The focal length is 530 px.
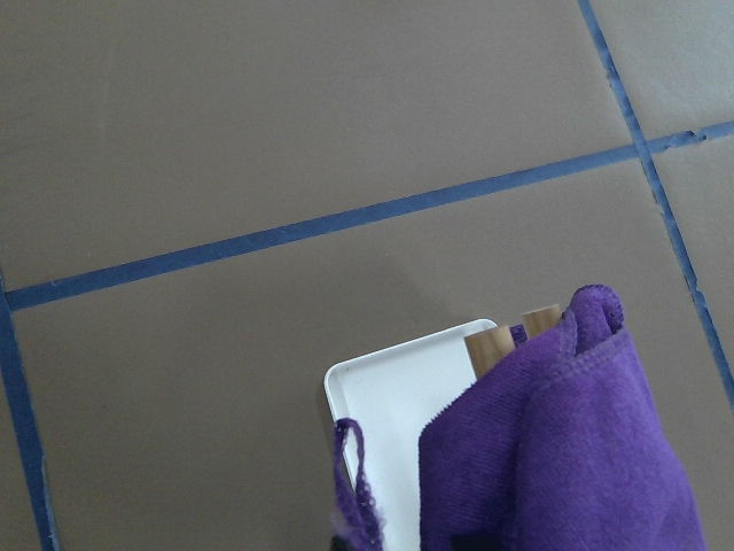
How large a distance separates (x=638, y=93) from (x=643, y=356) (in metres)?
0.187

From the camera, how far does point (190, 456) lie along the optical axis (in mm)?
266

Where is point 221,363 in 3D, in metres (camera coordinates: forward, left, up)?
(0.277, 0.076, -0.044)

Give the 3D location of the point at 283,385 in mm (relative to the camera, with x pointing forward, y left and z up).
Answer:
(283, 44, -56)

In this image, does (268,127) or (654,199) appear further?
(654,199)

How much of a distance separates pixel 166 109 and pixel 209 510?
21.2 centimetres

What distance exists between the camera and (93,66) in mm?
288

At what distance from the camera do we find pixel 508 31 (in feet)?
1.187

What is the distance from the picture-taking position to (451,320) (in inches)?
12.34

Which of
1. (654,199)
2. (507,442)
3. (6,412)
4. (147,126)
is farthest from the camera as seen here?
(654,199)

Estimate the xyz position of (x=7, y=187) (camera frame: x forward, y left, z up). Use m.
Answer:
(0.266, 0.180, 0.046)

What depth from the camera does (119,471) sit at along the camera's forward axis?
0.256 m

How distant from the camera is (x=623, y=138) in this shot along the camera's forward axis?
37.1 cm

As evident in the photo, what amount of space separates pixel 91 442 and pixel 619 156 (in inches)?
14.33

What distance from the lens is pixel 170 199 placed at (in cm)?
28.5

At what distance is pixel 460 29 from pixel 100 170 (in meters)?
0.240

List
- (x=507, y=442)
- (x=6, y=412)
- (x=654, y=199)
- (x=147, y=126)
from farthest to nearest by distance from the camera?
(x=654, y=199), (x=147, y=126), (x=6, y=412), (x=507, y=442)

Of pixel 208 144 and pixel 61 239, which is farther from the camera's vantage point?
pixel 208 144

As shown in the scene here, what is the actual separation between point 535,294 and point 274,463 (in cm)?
18.3

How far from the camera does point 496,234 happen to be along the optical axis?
1.087 ft

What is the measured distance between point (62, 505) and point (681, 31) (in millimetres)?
506

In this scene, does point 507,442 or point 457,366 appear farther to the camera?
point 457,366

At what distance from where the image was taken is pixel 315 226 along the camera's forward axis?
0.303 meters
